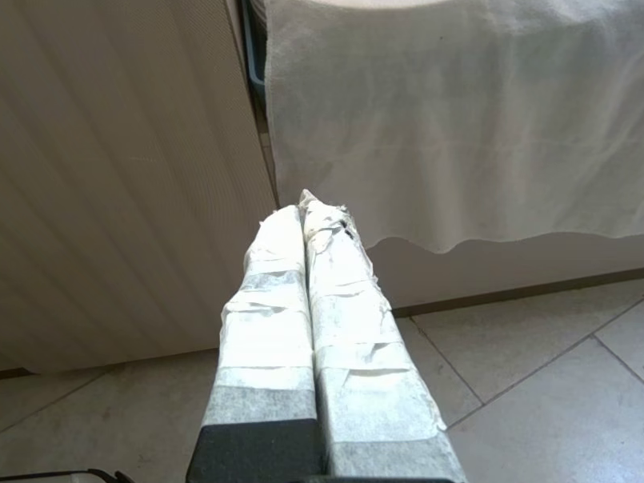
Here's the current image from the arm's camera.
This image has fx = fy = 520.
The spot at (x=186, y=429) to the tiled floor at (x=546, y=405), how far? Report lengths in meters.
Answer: The distance is about 0.468 meters.
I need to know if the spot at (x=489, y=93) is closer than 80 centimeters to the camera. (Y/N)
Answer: Y.
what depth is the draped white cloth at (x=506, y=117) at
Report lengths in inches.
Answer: Around 17.0 inches.
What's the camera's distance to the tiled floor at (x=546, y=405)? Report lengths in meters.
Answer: It's about 0.665 meters away.
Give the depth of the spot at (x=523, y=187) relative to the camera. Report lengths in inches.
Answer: Maybe 19.8 inches.
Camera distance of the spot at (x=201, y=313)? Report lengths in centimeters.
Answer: Roughly 61.2 centimeters from the viewpoint.
